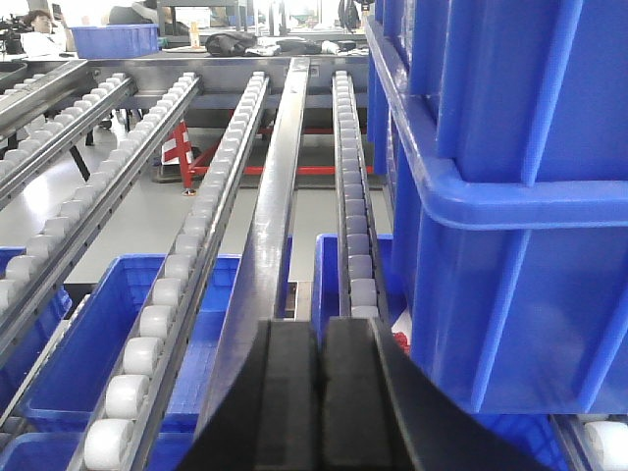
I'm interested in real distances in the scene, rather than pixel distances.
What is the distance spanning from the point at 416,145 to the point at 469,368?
136 mm

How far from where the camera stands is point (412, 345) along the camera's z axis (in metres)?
0.324

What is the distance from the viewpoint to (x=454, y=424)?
0.074 metres

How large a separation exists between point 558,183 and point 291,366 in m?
0.181

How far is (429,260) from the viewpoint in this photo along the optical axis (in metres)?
0.279

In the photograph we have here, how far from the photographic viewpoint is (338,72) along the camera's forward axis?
3.609 feet

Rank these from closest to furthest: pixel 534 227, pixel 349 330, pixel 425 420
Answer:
pixel 425 420 < pixel 349 330 < pixel 534 227

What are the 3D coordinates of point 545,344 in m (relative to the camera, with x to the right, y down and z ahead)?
(0.133, 0.072, 0.280)

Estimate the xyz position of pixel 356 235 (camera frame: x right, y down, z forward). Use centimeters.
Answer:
(4.5, 1.7, 50.2)

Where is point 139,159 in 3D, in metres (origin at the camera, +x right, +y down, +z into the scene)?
(-0.255, -0.088, 0.716)

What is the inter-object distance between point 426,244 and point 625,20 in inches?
5.45

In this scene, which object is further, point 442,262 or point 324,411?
point 442,262

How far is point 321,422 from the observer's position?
0.081 m

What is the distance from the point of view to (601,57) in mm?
205

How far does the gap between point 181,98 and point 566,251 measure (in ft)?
2.771

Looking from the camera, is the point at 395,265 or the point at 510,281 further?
the point at 395,265

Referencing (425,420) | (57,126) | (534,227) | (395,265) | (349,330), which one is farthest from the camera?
(57,126)

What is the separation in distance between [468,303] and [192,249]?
29.8cm

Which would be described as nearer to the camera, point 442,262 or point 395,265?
point 442,262

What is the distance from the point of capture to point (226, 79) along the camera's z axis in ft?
3.679

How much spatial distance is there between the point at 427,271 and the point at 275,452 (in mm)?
222

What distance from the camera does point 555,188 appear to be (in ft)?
0.725

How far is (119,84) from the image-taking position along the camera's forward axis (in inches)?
41.23
